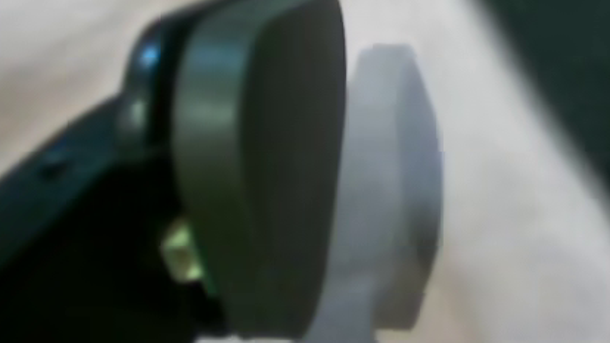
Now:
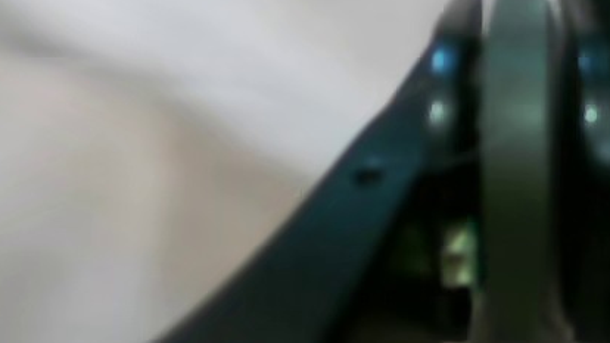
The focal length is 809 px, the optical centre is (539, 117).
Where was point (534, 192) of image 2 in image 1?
on the gripper
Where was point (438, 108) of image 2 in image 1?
on the gripper
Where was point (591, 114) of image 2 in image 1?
on the gripper
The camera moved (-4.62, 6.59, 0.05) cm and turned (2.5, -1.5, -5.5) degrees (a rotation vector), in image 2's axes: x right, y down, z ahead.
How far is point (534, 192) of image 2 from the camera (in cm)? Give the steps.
In image 1: it moves with the camera, so can't triangulate
Depth ≈ 9.2 cm
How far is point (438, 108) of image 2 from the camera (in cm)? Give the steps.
In image 1: it moves with the camera, so can't triangulate
Depth ≈ 9.3 cm
